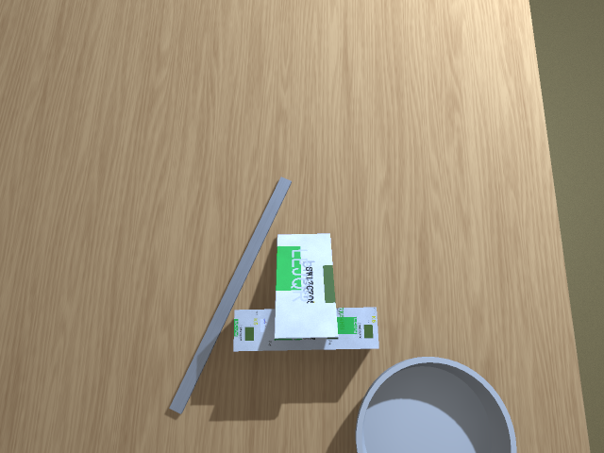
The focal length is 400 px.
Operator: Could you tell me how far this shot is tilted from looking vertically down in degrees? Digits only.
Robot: 14
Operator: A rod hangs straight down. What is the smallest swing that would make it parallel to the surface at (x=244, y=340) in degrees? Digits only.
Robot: 90
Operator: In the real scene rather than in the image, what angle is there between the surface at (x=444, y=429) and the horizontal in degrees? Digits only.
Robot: 0
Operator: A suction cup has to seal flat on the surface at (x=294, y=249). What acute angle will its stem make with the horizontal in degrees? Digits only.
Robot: 64
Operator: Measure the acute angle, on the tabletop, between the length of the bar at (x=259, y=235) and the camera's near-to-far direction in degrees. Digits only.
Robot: 24
